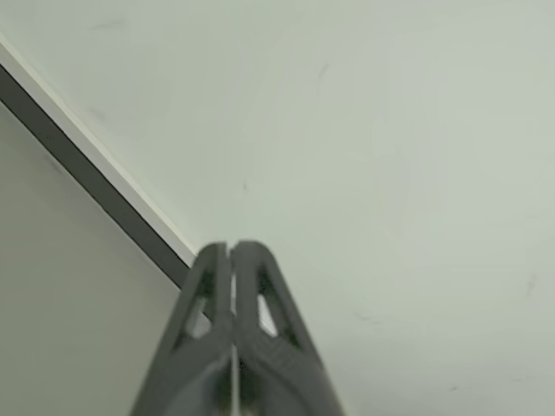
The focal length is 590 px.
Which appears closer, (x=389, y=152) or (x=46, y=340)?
(x=46, y=340)

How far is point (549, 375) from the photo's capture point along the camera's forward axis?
93.7cm

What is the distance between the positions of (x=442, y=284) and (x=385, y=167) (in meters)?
0.209

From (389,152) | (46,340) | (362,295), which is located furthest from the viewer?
(362,295)

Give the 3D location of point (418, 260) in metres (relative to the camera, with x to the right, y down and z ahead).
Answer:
(0.199, 0.075, 0.850)

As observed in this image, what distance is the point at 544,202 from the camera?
2.578 ft

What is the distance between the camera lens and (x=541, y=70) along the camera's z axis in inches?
27.50

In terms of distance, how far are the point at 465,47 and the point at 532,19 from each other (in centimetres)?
7.4

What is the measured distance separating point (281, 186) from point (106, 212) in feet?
0.865

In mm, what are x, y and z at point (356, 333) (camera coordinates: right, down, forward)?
(125, 199, 934)

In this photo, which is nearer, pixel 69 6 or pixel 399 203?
pixel 69 6

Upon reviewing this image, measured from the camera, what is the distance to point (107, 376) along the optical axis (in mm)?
703

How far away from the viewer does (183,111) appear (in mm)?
761

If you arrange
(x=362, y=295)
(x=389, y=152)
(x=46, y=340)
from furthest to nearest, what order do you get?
(x=362, y=295), (x=389, y=152), (x=46, y=340)

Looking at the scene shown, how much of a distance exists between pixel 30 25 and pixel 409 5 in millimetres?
462

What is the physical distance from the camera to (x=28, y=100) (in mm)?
761

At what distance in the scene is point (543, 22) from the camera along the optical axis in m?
0.671

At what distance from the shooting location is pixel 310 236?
2.773ft

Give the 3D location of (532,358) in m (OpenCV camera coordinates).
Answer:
(0.388, 0.231, 0.923)

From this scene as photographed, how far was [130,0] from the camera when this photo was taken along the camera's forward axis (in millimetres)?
691

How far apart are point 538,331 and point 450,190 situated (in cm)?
28.0

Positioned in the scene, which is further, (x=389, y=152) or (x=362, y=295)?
(x=362, y=295)

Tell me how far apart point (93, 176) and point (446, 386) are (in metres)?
0.652
